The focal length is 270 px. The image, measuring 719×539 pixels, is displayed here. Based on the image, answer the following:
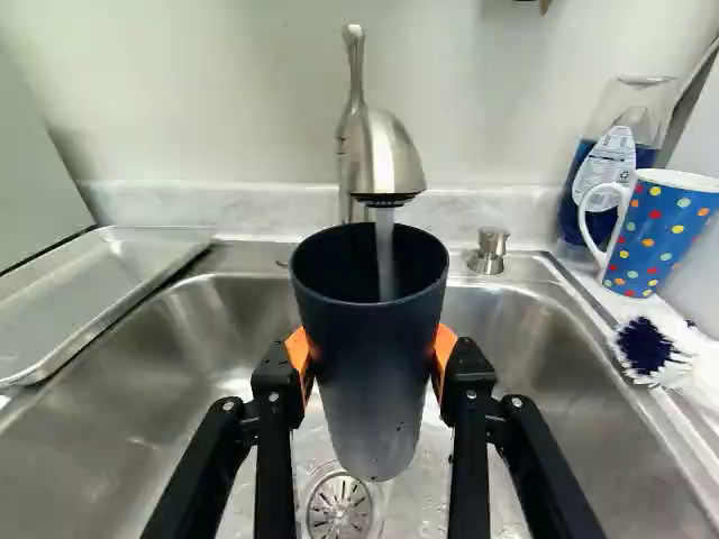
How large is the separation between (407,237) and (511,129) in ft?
1.203

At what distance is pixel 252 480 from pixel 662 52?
790 millimetres

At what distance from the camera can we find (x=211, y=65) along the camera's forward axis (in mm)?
383

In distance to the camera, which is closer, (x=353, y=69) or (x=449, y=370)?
(x=449, y=370)

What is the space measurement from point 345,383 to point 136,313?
0.330 m

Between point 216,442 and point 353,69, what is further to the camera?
point 353,69

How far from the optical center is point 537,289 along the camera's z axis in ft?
1.190

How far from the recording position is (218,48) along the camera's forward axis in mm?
371

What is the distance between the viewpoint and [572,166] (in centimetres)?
38.5

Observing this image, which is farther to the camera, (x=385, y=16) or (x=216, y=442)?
(x=385, y=16)

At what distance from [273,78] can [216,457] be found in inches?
18.44

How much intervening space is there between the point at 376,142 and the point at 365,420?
159 millimetres

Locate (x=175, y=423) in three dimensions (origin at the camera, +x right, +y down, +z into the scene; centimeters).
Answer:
(-27.5, 20.3, 37.6)

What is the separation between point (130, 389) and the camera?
31.6 centimetres

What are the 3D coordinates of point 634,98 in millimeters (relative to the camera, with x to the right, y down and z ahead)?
(332, -229, 325)

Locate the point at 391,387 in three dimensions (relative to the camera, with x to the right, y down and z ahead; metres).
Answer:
(0.010, 0.052, 0.129)

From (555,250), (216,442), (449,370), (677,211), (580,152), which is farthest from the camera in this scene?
(555,250)

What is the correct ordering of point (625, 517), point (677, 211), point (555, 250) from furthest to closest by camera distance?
1. point (555, 250)
2. point (677, 211)
3. point (625, 517)

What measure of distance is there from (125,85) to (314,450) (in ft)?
2.061

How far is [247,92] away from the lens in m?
0.399

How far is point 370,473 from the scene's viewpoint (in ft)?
0.570

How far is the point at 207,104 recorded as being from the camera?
412 millimetres

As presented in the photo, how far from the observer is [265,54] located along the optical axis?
372mm
